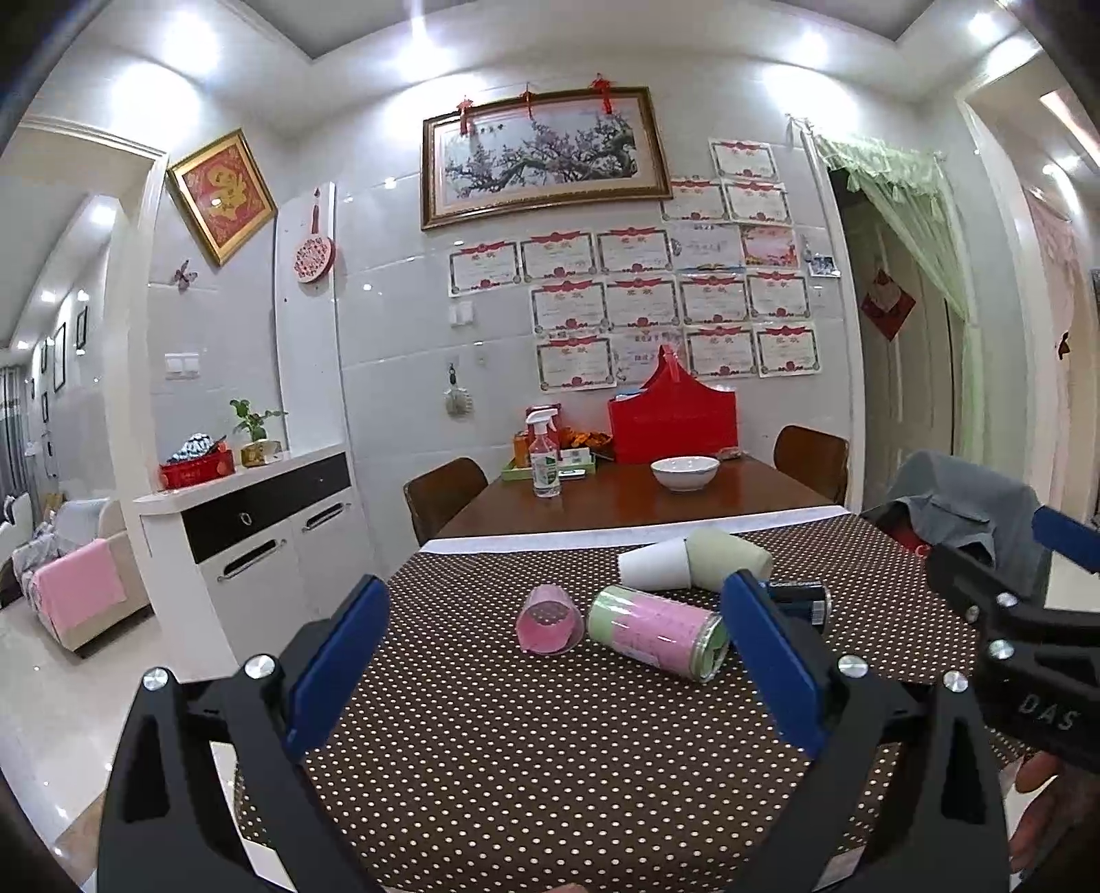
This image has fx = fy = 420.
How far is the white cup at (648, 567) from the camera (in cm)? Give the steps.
True size ~ 8.9 cm
Opposite edges: (619, 571), (688, 562)
Apparent size = sqrt((688 - 619)**2 + (571 - 562)**2) = 70 px
Distance = focal length * true size / apparent size = 420 * 8.9 / 70 = 53.4 cm
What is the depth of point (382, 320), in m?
1.565
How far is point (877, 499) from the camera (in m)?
2.107
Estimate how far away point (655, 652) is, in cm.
35.6
